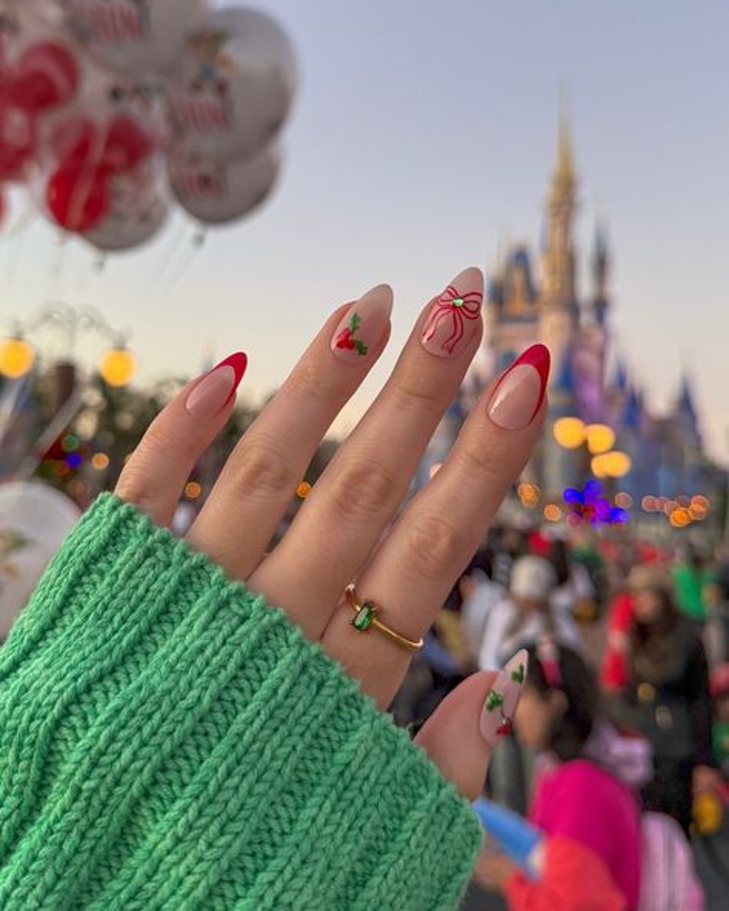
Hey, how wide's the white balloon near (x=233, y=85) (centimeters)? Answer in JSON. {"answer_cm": 36}
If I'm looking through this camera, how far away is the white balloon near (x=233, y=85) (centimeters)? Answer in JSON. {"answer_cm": 293}
